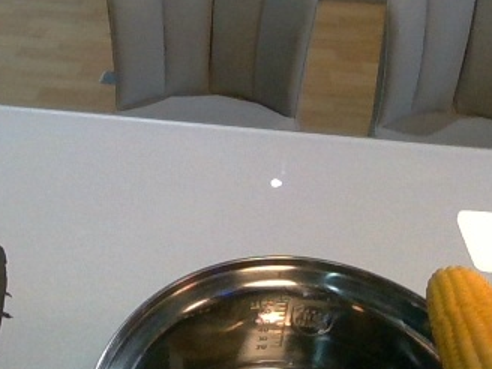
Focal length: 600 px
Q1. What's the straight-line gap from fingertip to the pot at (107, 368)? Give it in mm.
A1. 263 mm

